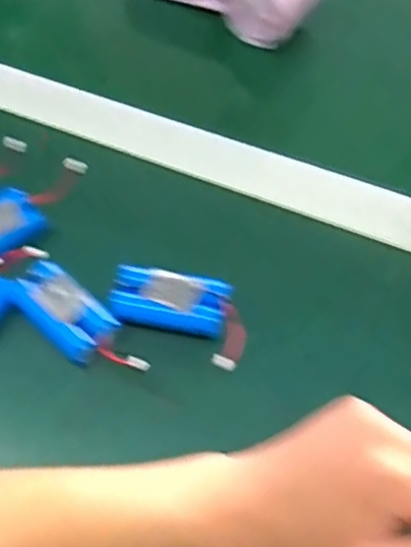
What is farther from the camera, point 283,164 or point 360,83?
point 360,83

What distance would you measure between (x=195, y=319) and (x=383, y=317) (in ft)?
0.41

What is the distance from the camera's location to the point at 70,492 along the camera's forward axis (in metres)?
0.30

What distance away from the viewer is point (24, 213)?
0.43m

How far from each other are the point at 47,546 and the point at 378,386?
8.91 inches

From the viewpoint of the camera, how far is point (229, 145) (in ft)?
1.49

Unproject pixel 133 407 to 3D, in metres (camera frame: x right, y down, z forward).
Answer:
(-0.046, 0.086, 0.404)

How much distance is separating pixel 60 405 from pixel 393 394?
8.51 inches

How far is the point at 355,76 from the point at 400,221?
195mm

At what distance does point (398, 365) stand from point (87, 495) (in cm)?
21.7

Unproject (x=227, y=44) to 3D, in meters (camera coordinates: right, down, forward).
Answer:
(0.018, -0.189, 0.553)

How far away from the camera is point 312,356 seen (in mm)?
410

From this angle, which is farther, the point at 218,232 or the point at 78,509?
the point at 218,232

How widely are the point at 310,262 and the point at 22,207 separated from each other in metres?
0.19

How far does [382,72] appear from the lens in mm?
569

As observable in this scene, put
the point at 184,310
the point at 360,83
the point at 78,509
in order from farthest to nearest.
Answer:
the point at 360,83 > the point at 184,310 > the point at 78,509

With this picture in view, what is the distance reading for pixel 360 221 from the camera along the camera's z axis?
0.42m

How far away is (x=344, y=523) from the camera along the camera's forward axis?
269 mm

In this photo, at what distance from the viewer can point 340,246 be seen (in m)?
0.42

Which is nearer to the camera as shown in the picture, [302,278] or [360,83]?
[302,278]

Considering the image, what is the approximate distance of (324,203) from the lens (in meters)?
0.42

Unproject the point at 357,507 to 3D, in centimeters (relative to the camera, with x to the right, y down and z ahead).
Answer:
(6.5, 10.0, 26.6)

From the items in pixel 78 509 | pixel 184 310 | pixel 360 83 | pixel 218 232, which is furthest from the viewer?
pixel 360 83
